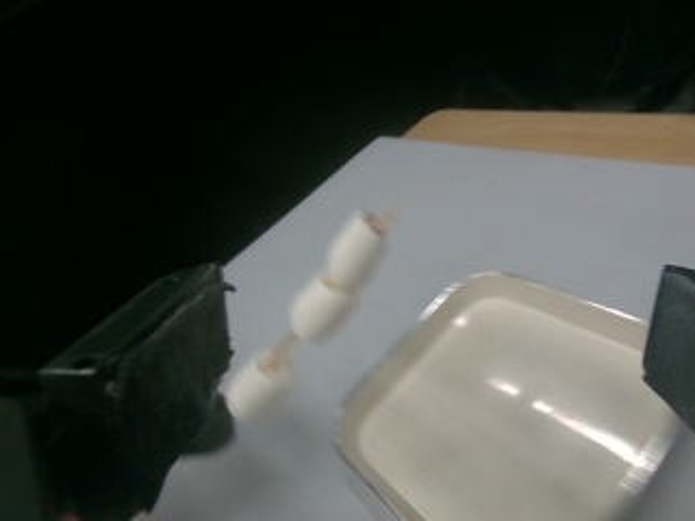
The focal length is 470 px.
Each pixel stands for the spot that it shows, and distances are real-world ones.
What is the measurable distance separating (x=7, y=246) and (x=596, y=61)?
1518mm

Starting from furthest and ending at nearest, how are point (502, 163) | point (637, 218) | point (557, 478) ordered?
point (502, 163) > point (637, 218) > point (557, 478)

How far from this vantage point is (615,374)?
0.752ft

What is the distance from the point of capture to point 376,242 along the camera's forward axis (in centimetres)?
17.2

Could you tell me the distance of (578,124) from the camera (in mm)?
433

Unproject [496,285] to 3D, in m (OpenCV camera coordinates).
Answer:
(0.098, 0.016, 0.301)

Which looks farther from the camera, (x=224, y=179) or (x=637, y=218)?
(x=224, y=179)

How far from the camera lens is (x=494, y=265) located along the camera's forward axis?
1.091ft

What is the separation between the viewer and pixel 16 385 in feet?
0.718

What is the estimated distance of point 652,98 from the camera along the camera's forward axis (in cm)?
134.4

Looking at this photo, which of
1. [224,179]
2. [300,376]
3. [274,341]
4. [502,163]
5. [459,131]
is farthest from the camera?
[224,179]

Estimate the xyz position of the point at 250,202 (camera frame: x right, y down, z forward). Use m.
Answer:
(-0.202, -0.122, 1.022)

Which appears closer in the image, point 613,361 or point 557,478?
point 557,478

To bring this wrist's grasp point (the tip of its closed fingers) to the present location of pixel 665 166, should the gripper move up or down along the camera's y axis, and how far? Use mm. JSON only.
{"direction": "up", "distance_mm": 77}

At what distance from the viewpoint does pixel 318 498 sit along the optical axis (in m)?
0.267

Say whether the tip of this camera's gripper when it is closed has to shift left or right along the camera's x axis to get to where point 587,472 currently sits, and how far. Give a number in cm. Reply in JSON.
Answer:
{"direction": "right", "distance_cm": 9.1}

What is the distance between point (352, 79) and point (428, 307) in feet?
2.853

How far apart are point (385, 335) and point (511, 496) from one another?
5.61 inches

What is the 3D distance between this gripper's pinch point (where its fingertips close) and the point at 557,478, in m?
0.156

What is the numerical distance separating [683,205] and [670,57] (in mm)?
1405

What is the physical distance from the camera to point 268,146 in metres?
1.020

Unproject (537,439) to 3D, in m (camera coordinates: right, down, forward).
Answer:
(0.095, 0.089, 0.227)

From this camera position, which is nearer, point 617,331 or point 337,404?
point 617,331

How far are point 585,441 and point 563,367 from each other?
0.141ft

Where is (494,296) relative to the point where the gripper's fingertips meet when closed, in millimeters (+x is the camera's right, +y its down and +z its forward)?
(79, 15, 193)

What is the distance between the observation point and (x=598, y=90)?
1.368m

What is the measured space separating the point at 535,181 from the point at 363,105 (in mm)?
787
